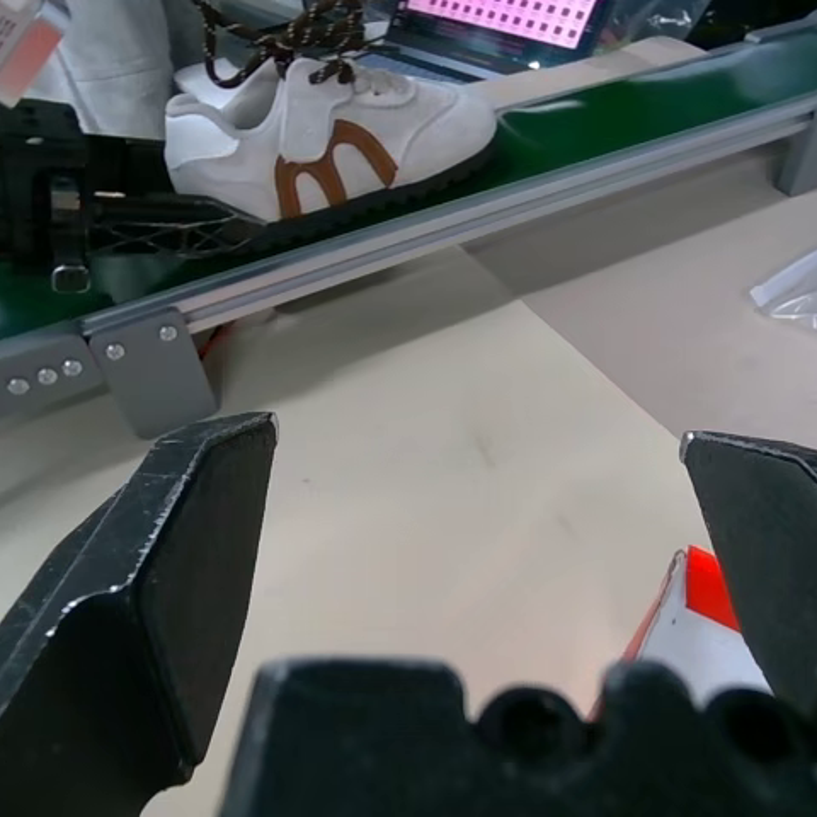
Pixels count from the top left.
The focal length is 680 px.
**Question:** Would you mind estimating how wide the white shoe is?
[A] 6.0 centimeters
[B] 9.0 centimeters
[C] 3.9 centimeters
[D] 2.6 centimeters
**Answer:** [A]

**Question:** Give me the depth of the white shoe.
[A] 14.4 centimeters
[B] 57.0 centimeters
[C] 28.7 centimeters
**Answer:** [C]

